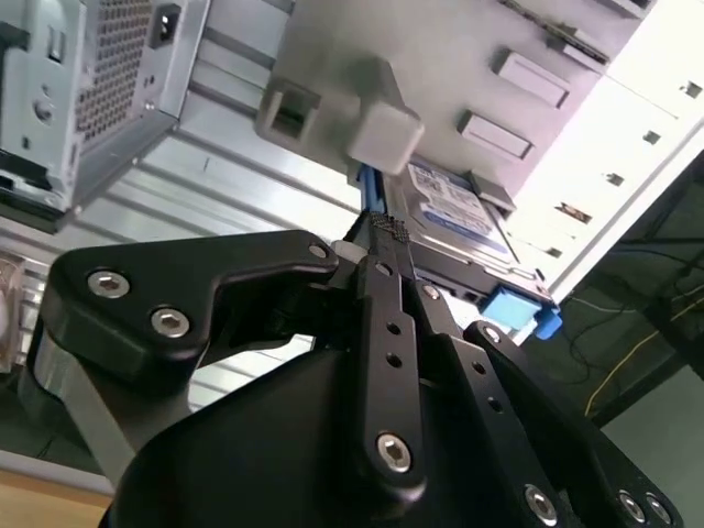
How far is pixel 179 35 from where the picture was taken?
29.3cm

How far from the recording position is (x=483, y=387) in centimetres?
8.7

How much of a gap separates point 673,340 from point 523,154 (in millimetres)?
1377

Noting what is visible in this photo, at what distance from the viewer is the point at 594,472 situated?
0.084 meters

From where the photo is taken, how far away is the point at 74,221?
391 millimetres

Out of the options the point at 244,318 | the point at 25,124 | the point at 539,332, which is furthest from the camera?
the point at 539,332

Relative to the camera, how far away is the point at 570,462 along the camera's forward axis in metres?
0.090

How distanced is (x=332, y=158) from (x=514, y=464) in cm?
30.6

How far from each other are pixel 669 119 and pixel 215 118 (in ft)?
1.167

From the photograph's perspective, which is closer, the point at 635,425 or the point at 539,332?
the point at 539,332

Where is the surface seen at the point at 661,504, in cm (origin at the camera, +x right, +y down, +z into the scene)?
(5.9, 4.6, 8.2)

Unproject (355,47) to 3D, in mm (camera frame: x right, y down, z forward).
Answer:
(4, -151, 305)

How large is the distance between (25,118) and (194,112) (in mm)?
177

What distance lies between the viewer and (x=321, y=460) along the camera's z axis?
2.59 inches

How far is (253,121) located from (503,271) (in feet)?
0.727

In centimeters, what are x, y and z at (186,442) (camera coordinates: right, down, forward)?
(-2.2, 2.5, 5.9)

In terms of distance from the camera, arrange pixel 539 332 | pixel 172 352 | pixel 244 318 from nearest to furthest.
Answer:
pixel 172 352 < pixel 244 318 < pixel 539 332

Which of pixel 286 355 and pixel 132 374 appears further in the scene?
pixel 286 355

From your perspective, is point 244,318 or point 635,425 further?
point 635,425

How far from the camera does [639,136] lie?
0.346 metres

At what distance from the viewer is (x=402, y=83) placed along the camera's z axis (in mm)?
317

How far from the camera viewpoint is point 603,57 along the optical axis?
282 mm

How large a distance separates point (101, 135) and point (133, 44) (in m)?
0.053
